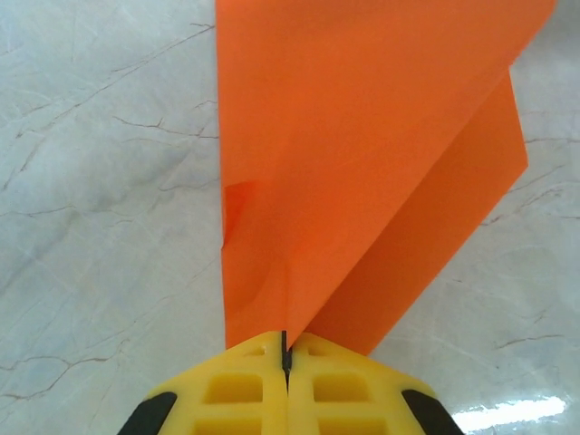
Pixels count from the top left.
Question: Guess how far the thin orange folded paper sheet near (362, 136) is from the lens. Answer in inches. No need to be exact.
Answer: About 4 inches

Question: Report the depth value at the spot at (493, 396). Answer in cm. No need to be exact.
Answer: About 10 centimeters

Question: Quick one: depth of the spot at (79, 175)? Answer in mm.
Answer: About 118 millimeters

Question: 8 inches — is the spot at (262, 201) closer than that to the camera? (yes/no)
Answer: Yes

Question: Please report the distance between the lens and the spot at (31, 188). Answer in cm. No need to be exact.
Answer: About 12 centimeters

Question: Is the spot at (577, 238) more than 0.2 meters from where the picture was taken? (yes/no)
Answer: No

